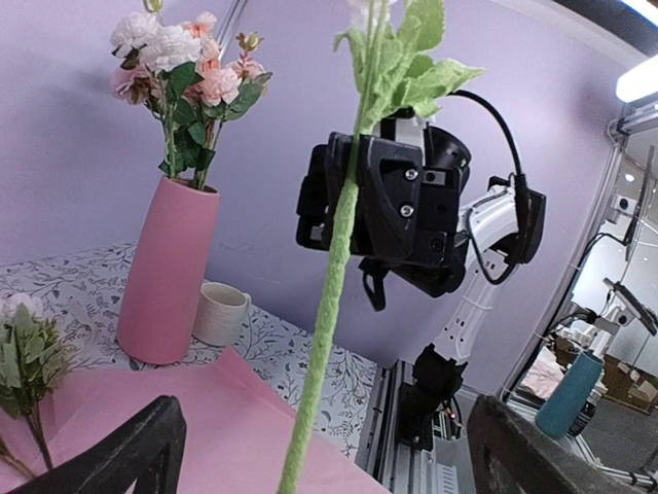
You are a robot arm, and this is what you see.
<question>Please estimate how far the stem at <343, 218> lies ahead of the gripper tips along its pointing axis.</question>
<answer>Around 7cm.</answer>
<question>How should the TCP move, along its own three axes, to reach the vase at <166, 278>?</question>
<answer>Left 22cm; down 14cm; forward 31cm.</answer>
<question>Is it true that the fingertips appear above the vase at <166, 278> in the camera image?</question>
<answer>No.</answer>
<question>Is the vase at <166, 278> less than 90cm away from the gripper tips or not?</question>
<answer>Yes.</answer>
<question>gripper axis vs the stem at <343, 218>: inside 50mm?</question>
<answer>Yes.</answer>
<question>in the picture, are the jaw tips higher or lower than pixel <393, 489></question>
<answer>Higher.</answer>
